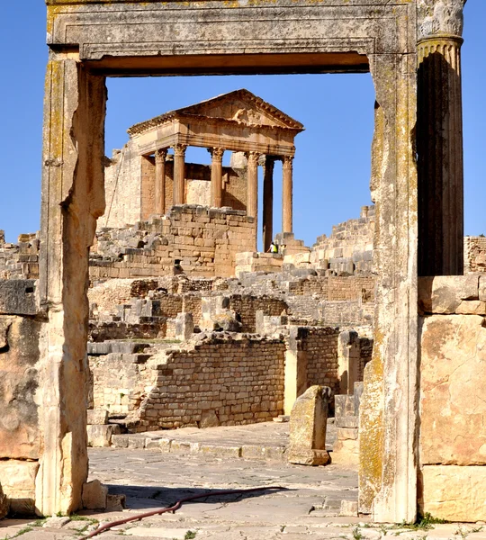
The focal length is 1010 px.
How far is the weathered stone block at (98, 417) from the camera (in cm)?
1495.3
